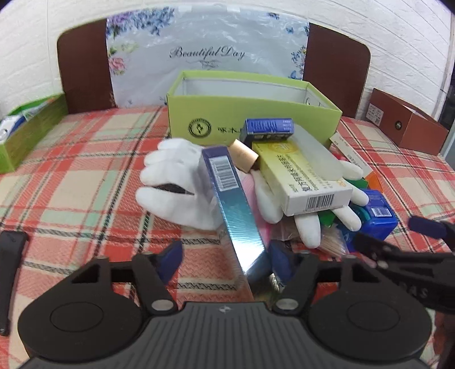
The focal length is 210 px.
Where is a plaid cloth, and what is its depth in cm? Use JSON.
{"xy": [71, 182], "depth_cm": 25.8}
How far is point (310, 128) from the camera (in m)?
0.322
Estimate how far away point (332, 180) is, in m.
0.171
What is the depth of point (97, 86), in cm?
42.2
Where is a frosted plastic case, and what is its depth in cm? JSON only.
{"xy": [316, 155], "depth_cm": 19.9}
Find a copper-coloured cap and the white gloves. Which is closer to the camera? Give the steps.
Copper-coloured cap: at (243, 155), depth ≈ 21.3 cm
White gloves: at (183, 209), depth ≈ 17.9 cm
Compare the depths: 17.9 < 21.3
Closer: white gloves
